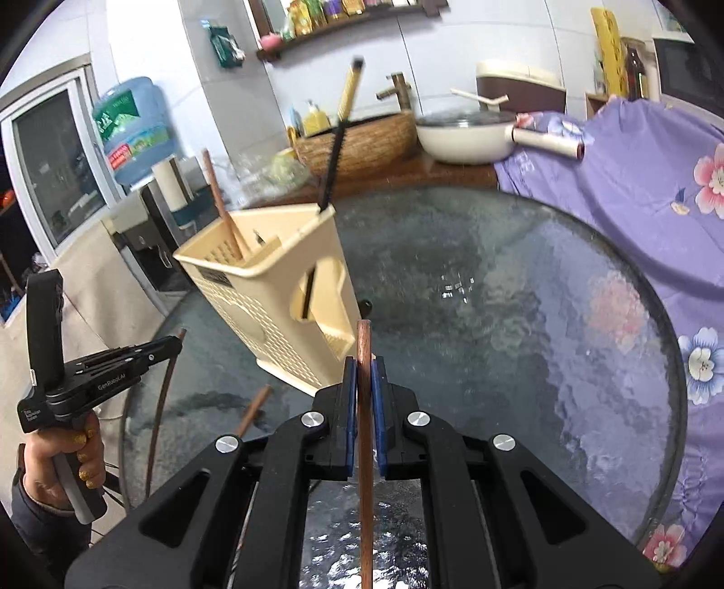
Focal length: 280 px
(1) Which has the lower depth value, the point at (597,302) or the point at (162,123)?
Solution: the point at (597,302)
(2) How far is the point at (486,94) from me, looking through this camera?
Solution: 24.8 in
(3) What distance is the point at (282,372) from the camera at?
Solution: 10.4 in
